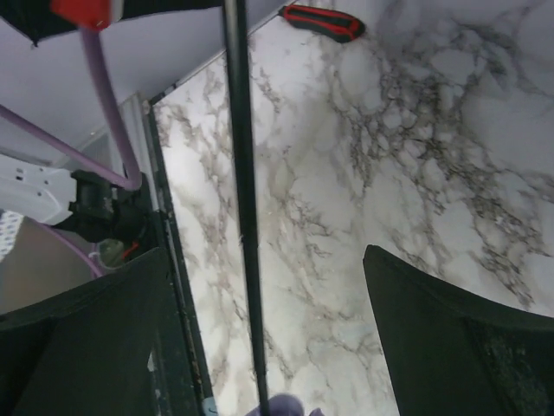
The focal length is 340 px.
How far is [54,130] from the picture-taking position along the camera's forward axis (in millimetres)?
717

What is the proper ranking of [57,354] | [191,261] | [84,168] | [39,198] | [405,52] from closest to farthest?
[57,354] < [39,198] < [405,52] < [191,261] < [84,168]

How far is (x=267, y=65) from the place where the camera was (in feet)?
1.830

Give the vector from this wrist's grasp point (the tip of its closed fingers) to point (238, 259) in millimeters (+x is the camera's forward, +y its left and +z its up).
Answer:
(334, 52, -51)

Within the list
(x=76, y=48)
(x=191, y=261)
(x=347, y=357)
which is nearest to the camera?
(x=347, y=357)

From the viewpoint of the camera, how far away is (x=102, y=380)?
0.091 meters

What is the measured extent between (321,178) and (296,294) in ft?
0.508

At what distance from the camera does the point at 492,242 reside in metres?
0.351

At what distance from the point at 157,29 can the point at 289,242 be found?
45.4cm

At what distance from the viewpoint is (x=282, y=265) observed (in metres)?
0.450

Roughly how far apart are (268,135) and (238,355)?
31.5 cm

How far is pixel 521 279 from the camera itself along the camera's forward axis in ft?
1.088

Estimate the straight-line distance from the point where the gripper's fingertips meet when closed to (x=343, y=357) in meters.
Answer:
0.290

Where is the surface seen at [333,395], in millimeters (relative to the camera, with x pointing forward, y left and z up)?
(379, -61, -208)

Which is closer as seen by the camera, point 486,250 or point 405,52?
point 486,250

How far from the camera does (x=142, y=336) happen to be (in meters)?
0.117

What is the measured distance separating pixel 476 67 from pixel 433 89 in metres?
0.053

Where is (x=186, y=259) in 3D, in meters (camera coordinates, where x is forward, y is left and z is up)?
(0.524, 0.143, -0.077)

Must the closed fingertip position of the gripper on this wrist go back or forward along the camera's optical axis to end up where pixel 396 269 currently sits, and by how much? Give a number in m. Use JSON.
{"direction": "back", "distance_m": 0.039}

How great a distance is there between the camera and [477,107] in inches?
15.48

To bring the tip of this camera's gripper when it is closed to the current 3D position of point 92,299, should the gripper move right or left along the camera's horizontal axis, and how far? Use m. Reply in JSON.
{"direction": "left", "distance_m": 0.043}

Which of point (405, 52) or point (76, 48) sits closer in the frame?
point (405, 52)

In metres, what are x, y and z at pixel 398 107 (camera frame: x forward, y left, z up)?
(0.437, -0.154, 0.133)

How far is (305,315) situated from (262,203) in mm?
166

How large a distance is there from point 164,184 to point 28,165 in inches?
8.36

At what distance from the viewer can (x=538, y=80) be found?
37.2 cm

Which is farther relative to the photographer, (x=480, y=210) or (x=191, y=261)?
(x=191, y=261)
